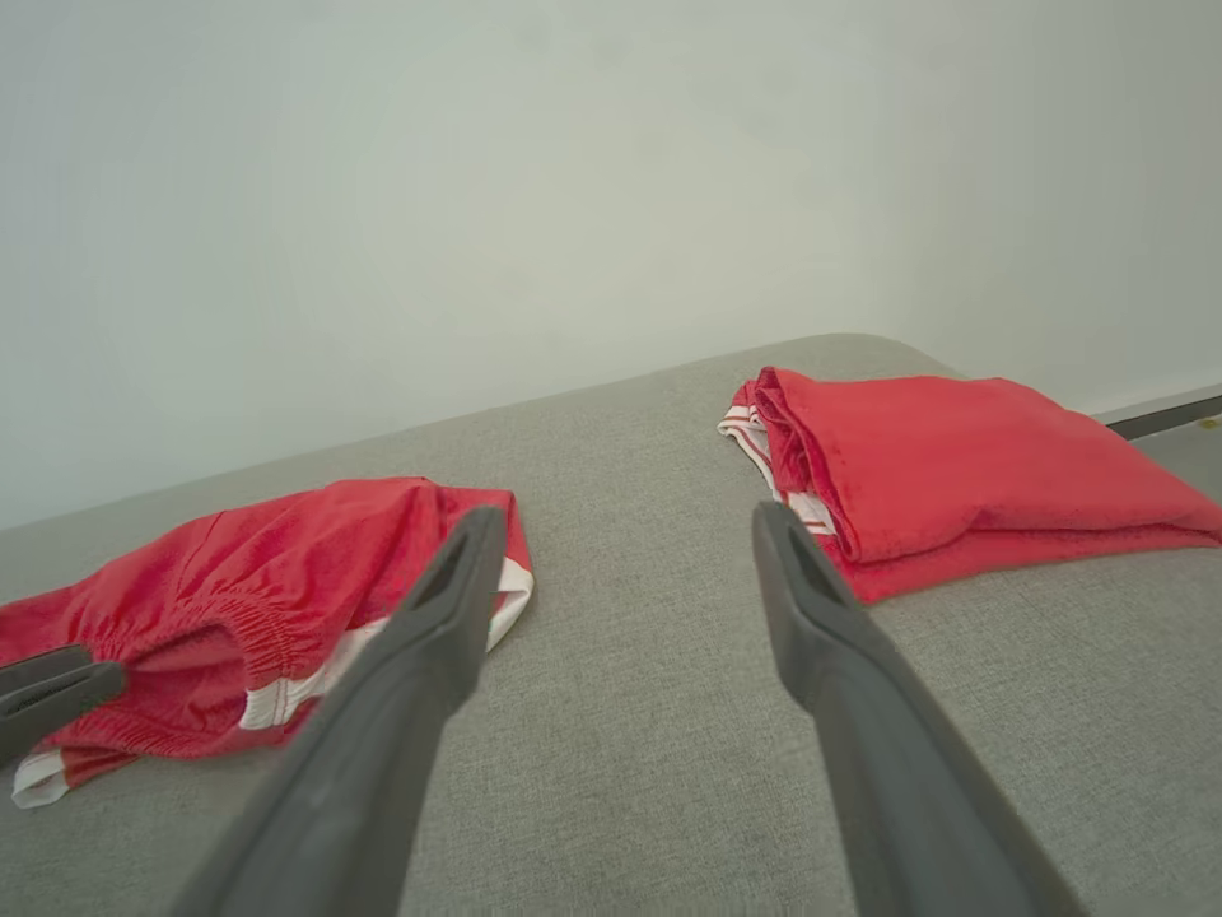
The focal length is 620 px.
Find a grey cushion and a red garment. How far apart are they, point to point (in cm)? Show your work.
Grey cushion: pixel (1218, 743), depth ~ 21.0 cm
Red garment: pixel (947, 479), depth ~ 28.7 cm
Offset across the image ~ 11.6 cm
Depth offset = 28.7 - 21.0 = 7.7 cm
Distance = sqrt(offset across the image**2 + depth offset**2) = sqrt(11.6**2 + 7.7**2) = 13.9 cm
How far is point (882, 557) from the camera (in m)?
0.27
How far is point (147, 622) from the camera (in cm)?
25.5
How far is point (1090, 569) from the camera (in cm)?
27.5
